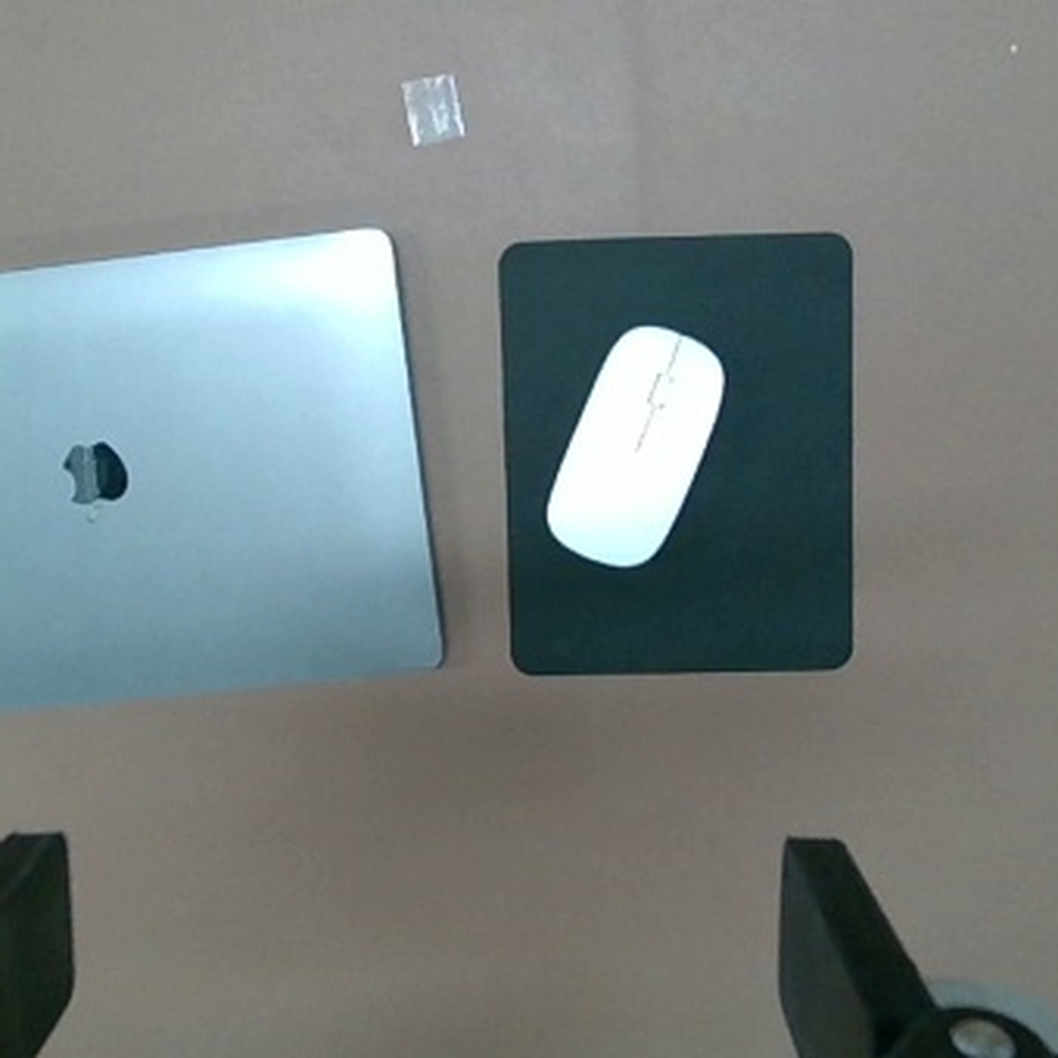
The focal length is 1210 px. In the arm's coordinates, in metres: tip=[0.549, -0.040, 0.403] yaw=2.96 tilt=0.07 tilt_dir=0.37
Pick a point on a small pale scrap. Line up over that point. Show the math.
Small pale scrap: pixel (434, 110)
Spot straight below the gripper: (535, 435)
Offset right in the picture ≈ -0.044 m
Offset up in the picture ≈ 0.151 m
Picture right, in the arm's axes = (cos(yaw), sin(yaw)) = (cos(2.96), sin(2.96)) = (-0.984, 0.181)
Picture up, in the arm's axes = (-sin(yaw), cos(yaw)) = (-0.181, -0.984)
Move = offset right · picture right + offset up · picture up = -0.044 · (-0.984, 0.181) + 0.151 · (-0.181, -0.984) = (0.016, -0.157) m
Goal = tip + move = (0.549, -0.040) + (0.016, -0.157) = (0.565, -0.197) m
Distance to move = √(0.016² + (-0.157)²) = 0.158 m
Lined up before the move (within 0.02 m)? 0.158 ≥ 0.02, so no
